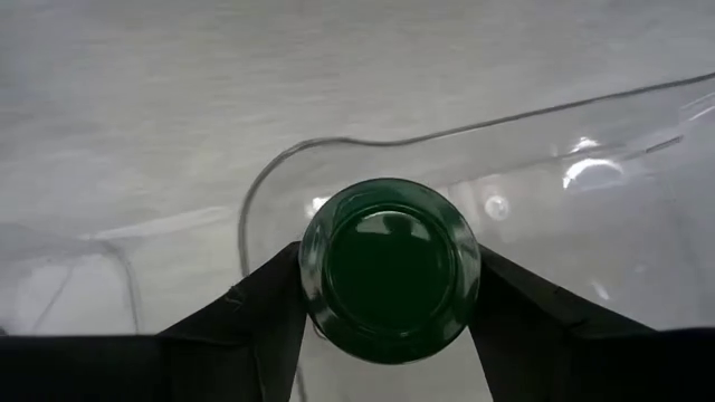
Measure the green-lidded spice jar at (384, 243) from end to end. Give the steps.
Actual span ≈ 4.4 cm
Opposite edges: (368, 179), (413, 359)
Span in the image = √((413 − 368)² + (359 − 179)²) = 186 px
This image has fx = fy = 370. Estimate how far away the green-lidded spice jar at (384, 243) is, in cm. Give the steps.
Distance = focal length × actual span / span in the image = 370 × 4.4 / 186 = 8.8 cm
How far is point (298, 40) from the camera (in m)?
0.24
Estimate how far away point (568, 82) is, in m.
0.25
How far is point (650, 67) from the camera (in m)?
0.25
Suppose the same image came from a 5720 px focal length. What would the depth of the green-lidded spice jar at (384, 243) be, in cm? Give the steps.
Distance = focal length × actual span / span in the image = 5720 × 4.4 / 186 = 135.3 cm
